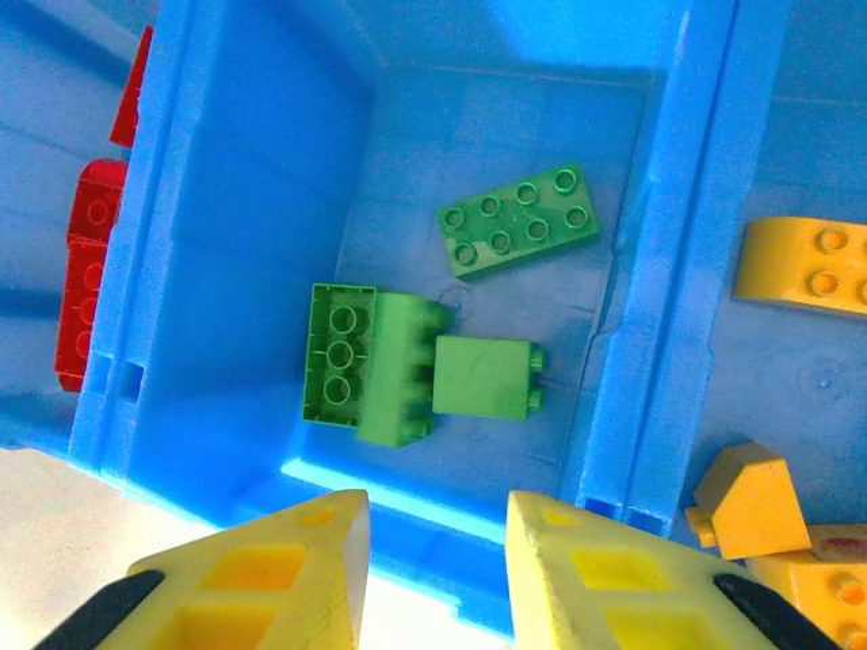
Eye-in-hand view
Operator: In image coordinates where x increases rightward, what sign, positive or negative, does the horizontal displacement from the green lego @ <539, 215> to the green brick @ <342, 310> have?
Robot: Negative.
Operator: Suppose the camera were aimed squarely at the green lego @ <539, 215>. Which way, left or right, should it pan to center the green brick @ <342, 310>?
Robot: Left.
